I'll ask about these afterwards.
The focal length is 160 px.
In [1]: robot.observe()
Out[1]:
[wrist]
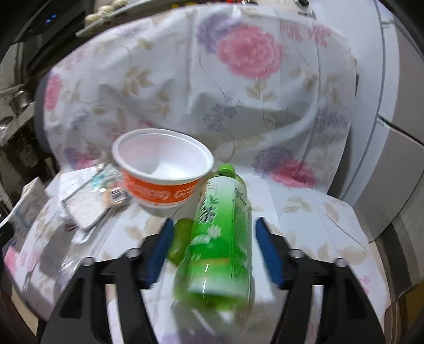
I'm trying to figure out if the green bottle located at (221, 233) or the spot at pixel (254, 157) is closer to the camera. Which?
The green bottle located at (221, 233)
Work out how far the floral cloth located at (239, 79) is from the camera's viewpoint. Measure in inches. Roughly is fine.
9 inches
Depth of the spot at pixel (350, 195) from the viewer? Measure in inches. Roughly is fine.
14 inches
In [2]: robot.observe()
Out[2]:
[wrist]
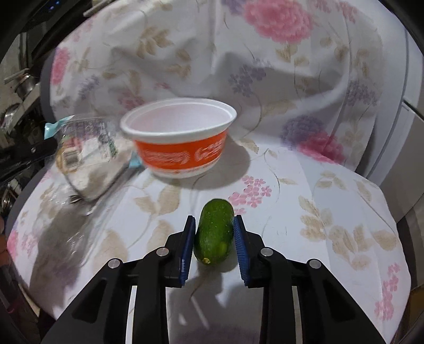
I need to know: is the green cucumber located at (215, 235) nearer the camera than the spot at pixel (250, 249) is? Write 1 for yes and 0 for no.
0
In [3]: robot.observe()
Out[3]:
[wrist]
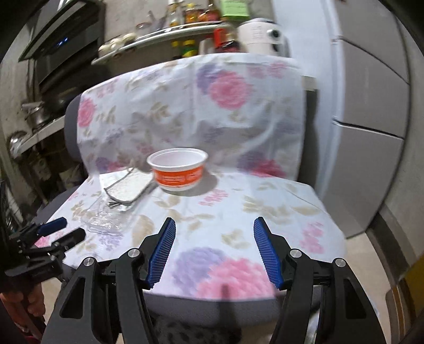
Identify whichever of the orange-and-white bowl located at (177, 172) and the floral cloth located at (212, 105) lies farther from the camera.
The floral cloth
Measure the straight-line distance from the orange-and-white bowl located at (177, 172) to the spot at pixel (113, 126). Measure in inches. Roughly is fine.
11 inches
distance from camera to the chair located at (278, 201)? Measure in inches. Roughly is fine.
13 inches
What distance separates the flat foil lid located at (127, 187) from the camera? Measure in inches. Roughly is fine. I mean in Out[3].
15 inches
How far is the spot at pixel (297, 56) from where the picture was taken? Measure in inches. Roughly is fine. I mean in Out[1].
7 inches
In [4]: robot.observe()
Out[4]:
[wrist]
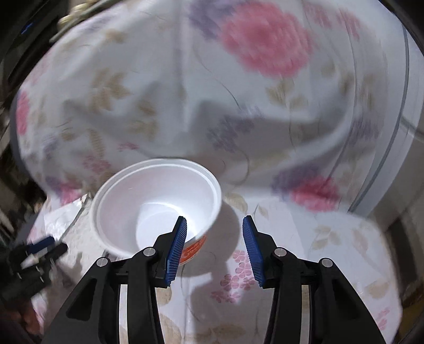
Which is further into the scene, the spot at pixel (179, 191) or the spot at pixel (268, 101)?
The spot at pixel (179, 191)
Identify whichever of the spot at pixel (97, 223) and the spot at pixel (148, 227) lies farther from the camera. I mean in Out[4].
The spot at pixel (148, 227)
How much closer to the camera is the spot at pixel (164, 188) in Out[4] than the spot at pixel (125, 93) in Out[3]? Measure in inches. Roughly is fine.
7 inches
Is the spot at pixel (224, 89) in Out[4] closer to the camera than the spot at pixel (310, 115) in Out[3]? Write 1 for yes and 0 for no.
1
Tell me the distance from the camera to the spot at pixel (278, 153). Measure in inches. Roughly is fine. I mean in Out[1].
11 inches
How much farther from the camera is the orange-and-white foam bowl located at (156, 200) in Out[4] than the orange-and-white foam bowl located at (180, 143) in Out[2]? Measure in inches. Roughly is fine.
2 inches
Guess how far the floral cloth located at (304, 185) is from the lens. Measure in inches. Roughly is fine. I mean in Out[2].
8 inches
